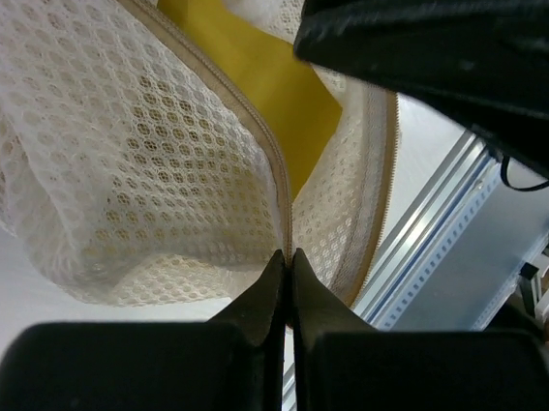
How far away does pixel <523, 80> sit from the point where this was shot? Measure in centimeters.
6.7

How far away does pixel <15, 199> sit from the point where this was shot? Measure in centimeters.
11.4

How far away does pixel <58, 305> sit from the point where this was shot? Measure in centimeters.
18.2

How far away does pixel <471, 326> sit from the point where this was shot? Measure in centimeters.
70.9

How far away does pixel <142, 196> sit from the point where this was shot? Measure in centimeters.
11.9

